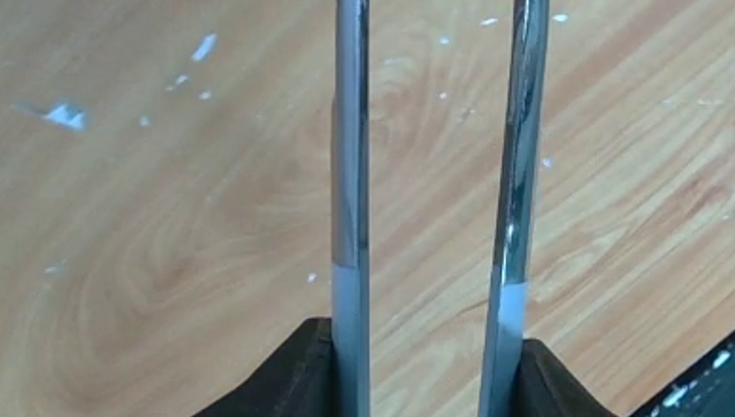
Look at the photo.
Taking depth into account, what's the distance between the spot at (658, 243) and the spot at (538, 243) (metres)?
The actual distance between the spot at (658, 243) and the spot at (538, 243) is close to 0.045 metres.
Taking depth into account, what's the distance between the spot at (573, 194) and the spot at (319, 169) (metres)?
The actual distance between the spot at (573, 194) and the spot at (319, 169) is close to 0.083 metres.
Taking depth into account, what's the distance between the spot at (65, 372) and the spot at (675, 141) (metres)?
The actual distance between the spot at (65, 372) and the spot at (675, 141) is close to 0.208 metres.
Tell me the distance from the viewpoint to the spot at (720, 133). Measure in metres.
The range from the camera to the spot at (720, 133) is 0.262 metres.
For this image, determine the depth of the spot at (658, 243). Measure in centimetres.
The camera is separated from the spot at (658, 243) by 27.8 centimetres.
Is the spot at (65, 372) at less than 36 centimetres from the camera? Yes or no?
yes
